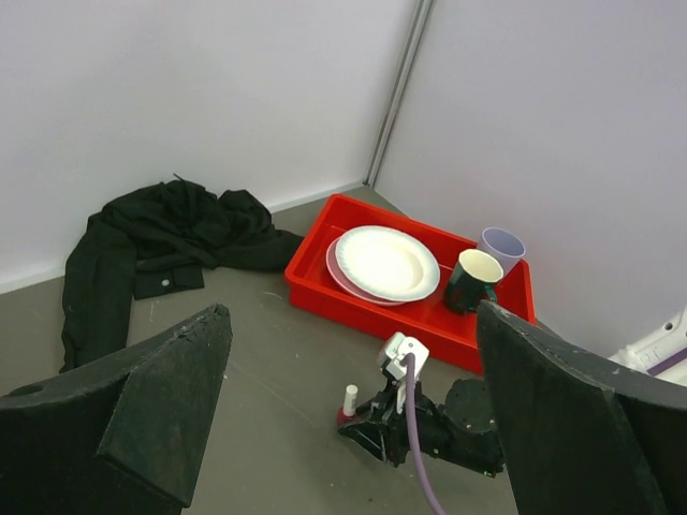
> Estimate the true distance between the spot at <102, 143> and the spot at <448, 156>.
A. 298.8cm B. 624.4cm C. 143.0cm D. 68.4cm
D. 68.4cm
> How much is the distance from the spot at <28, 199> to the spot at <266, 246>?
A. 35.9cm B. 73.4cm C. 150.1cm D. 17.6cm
A. 35.9cm
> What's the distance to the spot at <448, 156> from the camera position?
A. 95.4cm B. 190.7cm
A. 95.4cm
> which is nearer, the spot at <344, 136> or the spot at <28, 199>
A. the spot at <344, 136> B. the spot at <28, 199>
B. the spot at <28, 199>
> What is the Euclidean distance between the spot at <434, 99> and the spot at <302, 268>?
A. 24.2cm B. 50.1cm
B. 50.1cm
